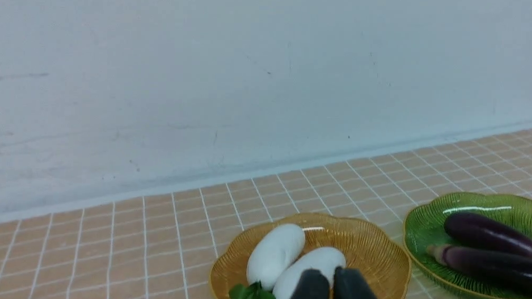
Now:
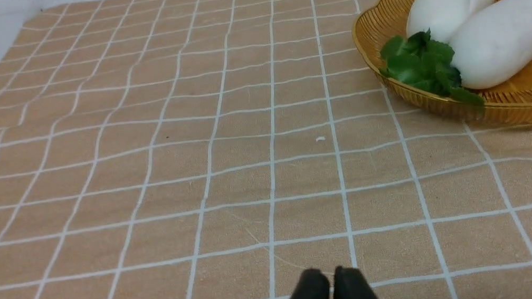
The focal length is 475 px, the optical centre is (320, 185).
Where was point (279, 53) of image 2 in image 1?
[152, 286]
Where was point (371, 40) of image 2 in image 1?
[222, 278]
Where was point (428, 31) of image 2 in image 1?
[259, 281]
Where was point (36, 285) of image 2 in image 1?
out of view
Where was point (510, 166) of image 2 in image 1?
out of view
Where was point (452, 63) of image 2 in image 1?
out of view
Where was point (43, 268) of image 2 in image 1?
out of view
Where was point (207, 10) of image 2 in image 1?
[88, 241]
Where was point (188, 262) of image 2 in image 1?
out of view
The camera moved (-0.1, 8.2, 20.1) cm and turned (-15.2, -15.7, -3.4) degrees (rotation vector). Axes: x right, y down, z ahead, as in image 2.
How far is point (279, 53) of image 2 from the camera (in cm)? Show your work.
Match in image 1: (152, 286)
Lens distortion: small
With the camera's turn undone = (152, 286) rotated by (15.2, 15.7, 3.4) degrees = (289, 150)
Shift in y = 150 − 53 = 97 px
Pixels from centre = 150 − 185 = -35 px
Depth = (focal length × move down − pixels from centre × move ahead) ÷ shift = (475 × 8.2 − (-35) × 20.1) ÷ 97 = (3895 − (-703.5)) ÷ 97 = 4598.5 ÷ 97 = 47.4 cm
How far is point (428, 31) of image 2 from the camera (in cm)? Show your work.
Match in image 1: (259, 281)
Lens distortion: small
With the camera's turn undone = (259, 281) rotated by (15.2, 15.7, 3.4) degrees = (389, 153)
Shift in y = 153 − 31 = 122 px
Pixels from centre = 153 − 185 = -32 px
Depth = (focal length × move down − pixels from centre × move ahead) ÷ shift = (475 × 8.2 − (-32) × 20.1) ÷ 122 = (3895 − (-643.2)) ÷ 122 = 4538.2 ÷ 122 = 37.2 cm
